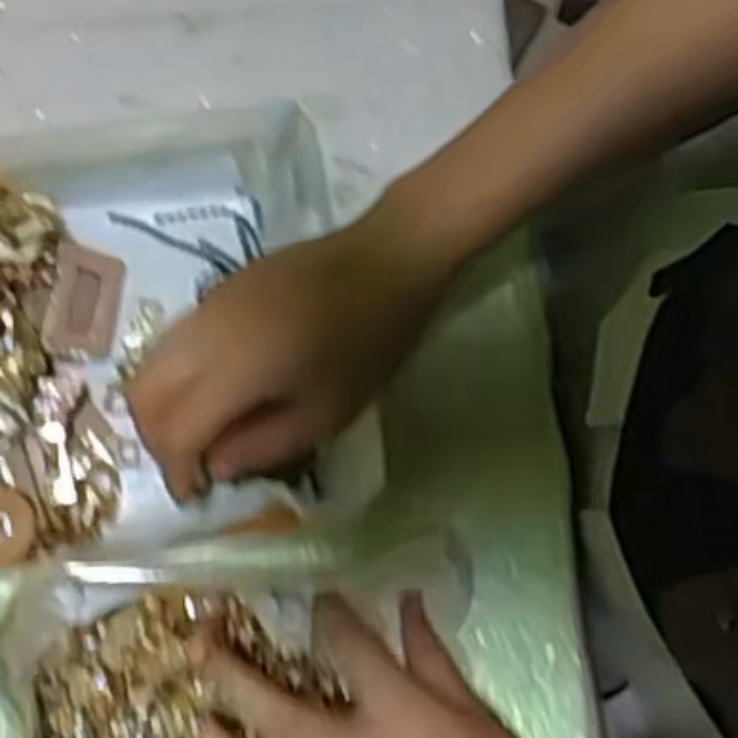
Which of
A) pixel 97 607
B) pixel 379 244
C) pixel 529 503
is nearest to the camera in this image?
pixel 379 244

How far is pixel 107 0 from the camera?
58.4 centimetres

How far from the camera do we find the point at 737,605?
0.38 meters

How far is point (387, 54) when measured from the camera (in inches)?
23.52

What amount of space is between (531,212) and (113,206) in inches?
9.05

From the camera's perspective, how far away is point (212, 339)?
40.8 centimetres

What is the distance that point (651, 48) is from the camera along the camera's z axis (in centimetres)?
41.4

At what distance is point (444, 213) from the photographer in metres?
0.43

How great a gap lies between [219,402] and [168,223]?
18.1cm

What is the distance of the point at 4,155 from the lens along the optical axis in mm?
559

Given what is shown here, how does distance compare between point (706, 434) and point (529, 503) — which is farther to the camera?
point (529, 503)

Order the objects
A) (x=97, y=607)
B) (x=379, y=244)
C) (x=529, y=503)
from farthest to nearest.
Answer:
(x=529, y=503) > (x=97, y=607) > (x=379, y=244)

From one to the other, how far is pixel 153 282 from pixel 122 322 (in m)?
0.03

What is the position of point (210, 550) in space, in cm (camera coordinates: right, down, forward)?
(-7.0, 7.9, 50.1)

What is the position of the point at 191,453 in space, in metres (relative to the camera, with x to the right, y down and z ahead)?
(-0.066, 0.031, 0.418)

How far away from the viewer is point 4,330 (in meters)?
0.49

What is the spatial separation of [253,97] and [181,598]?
0.846 feet

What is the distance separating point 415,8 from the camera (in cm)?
60.3

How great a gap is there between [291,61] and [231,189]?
0.08 meters

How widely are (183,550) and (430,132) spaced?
0.816 ft

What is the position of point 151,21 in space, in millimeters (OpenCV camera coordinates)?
(-115, -184, 585)

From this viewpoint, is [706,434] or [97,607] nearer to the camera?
[706,434]
